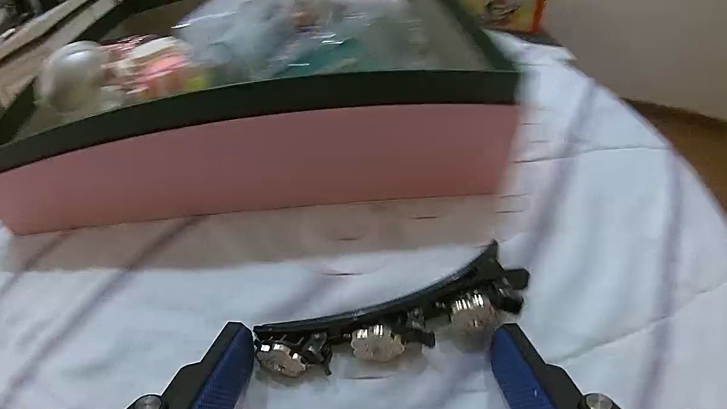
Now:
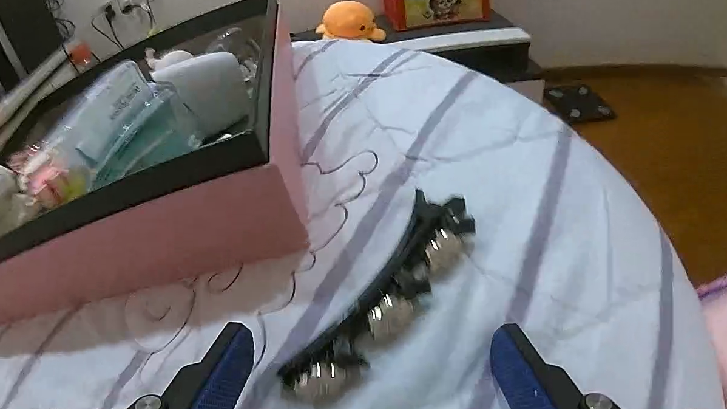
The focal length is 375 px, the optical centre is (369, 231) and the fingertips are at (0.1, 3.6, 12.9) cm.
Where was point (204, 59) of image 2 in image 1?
out of view
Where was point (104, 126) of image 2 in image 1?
[255, 24]
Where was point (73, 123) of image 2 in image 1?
[225, 10]
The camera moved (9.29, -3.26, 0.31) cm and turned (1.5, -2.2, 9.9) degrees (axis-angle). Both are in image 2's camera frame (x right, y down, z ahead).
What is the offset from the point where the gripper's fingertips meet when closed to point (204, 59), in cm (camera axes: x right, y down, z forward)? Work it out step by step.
Match in image 1: out of view, so can't triangulate
Depth by eye: about 19.9 cm
Right of the camera: about -10.3 cm
Down from the camera: about -10.7 cm
From the fingertips = (right, down, depth) - fingertips = (-10.3, -10.7, 19.9) - (0.1, 3.6, 12.9) = (-10.4, -14.3, 7.0) cm
Would the fingertips close on that exact spot? no
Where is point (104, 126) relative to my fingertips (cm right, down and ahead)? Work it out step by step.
Match in image 1: (255, 24)
Lens distortion: too large to triangulate
Depth by eye: about 19.1 cm
Right of the camera: about -17.2 cm
Down from the camera: about -6.8 cm
From the fingertips = (right, down, depth) - fingertips = (-17.2, -6.8, 19.1) - (0.1, 3.6, 12.9) = (-17.3, -10.4, 6.2) cm
Would the fingertips close on that exact spot? no
